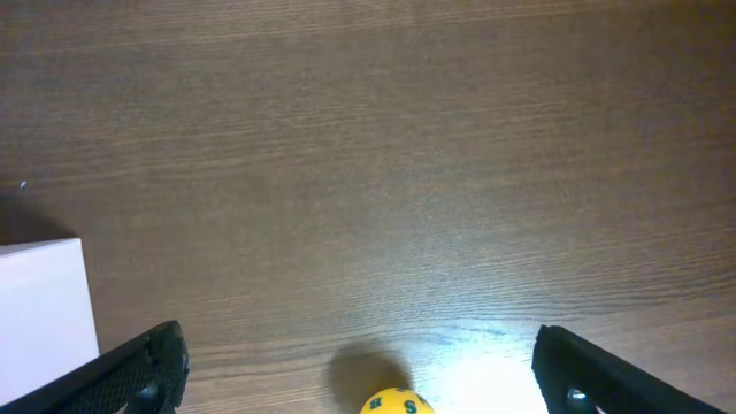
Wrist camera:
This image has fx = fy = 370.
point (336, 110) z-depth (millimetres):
305
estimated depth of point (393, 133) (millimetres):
312
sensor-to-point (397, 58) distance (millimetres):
309
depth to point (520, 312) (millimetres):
335
